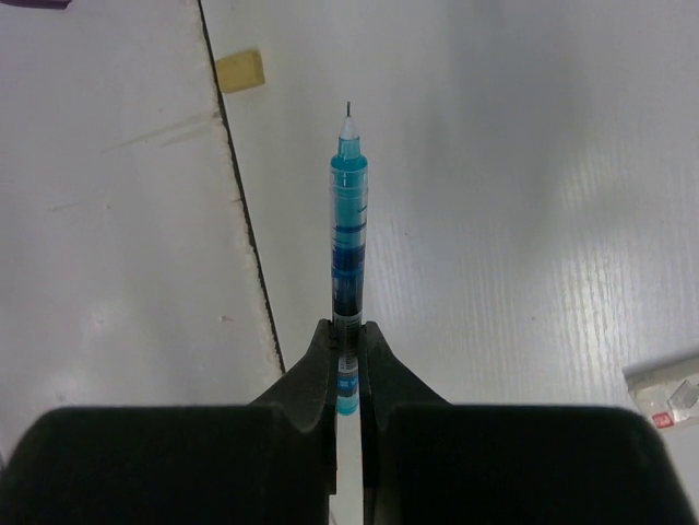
* **depth reading for the blue pen located at (348, 235):** 111 millimeters
* **depth at point (498, 73):** 244 millimeters
* **nearer of point (308, 176) and point (179, 431):** Point (179, 431)
* **front-most of point (599, 211), point (392, 193):** Point (599, 211)
* **distance camera to point (255, 130):** 317 millimeters
* **est. distance point (392, 193) to the blue pen located at (348, 235):** 182 millimeters
* **camera depth of point (205, 43):** 313 millimeters
